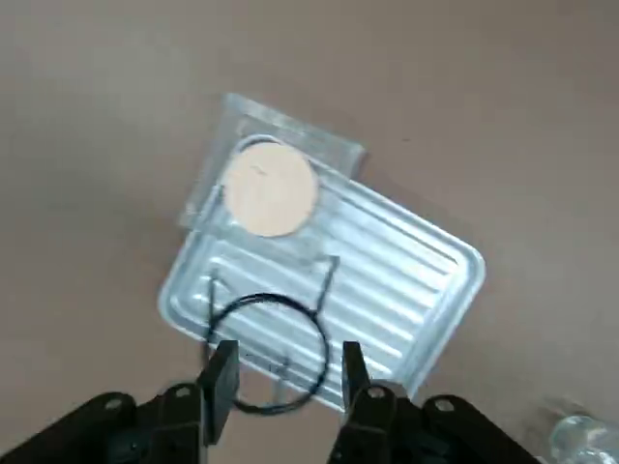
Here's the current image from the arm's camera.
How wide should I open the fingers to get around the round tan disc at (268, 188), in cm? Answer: It measures about 8.4 cm.
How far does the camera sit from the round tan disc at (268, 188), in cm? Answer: About 33.5 cm from the camera.
